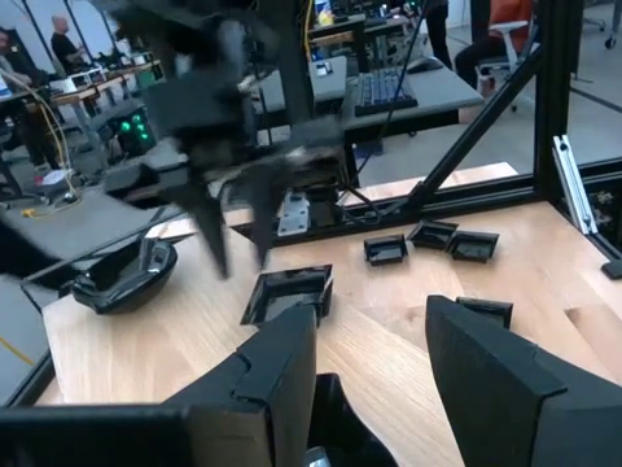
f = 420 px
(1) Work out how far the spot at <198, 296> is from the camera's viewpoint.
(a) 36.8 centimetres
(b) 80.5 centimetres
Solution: a
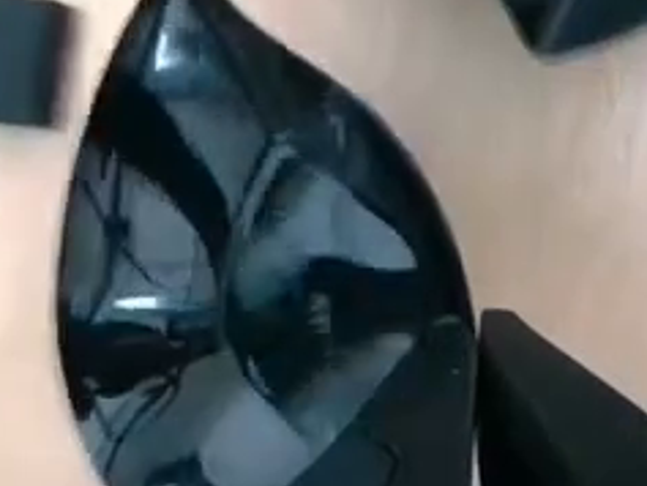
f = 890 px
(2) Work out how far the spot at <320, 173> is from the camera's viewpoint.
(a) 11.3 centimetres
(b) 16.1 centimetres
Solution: a
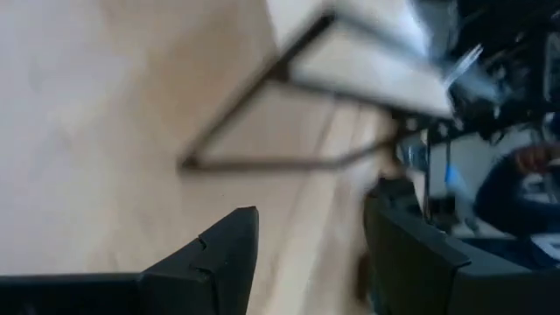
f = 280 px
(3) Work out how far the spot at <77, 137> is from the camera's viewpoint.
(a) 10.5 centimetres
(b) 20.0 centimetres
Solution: b
